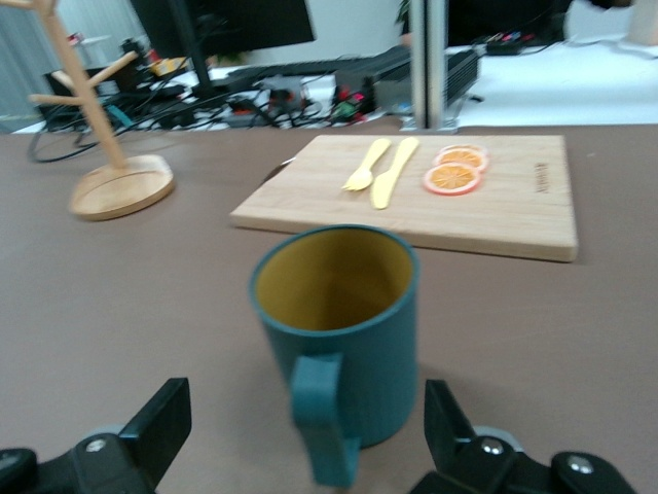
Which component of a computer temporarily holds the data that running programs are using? Random-access memory (RAM).
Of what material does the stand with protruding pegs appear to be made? The stand appears to be made of light-coloured wood.
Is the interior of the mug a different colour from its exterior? Yes, it is different.
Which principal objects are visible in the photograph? The photograph shows a mug, a cutting board with a fork, a knife and citrus slices on it, a stand with pegs, a monitor, cables and the gripper's black fingers.
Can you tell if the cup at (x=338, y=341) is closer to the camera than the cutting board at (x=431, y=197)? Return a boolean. True
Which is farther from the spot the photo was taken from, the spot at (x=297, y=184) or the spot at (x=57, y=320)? The spot at (x=297, y=184)
